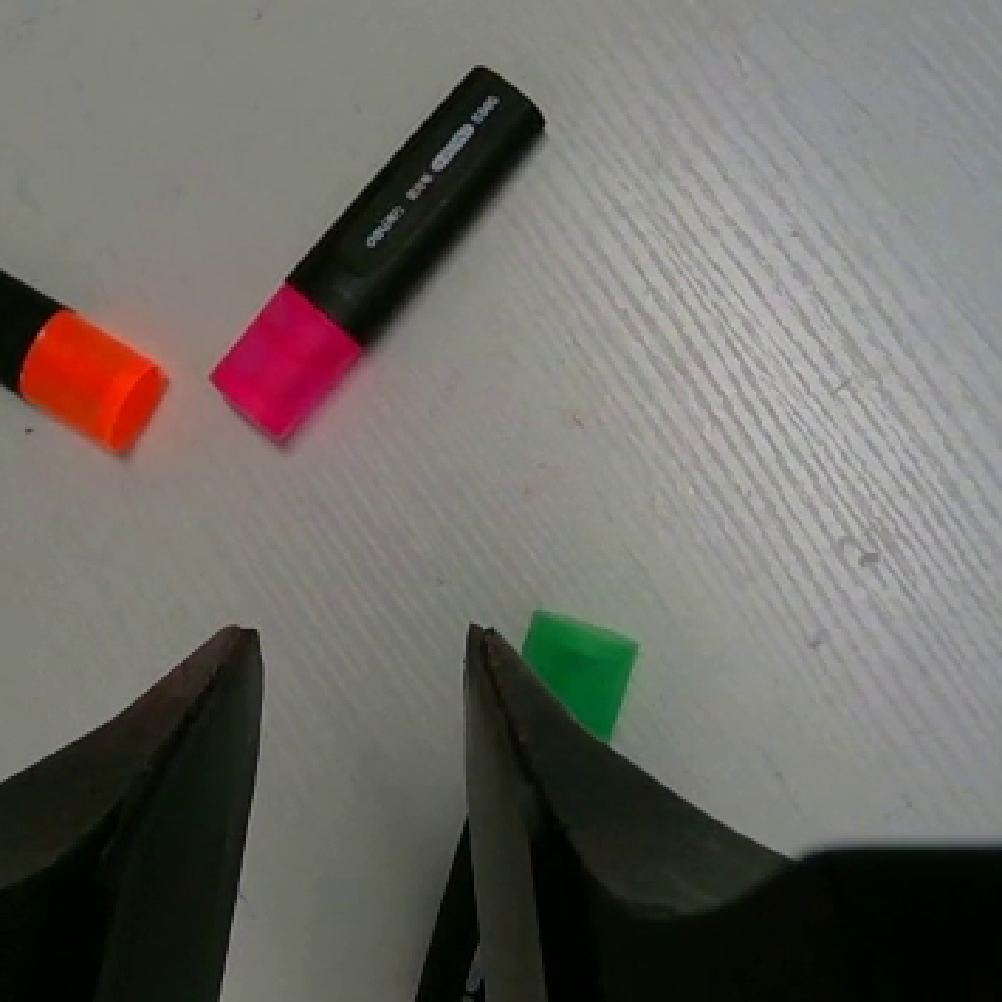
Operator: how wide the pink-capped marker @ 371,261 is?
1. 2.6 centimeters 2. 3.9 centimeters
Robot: 1
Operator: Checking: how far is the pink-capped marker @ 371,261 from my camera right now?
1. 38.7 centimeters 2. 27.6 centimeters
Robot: 2
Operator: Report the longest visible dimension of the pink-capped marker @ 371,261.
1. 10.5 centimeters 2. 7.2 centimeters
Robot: 1
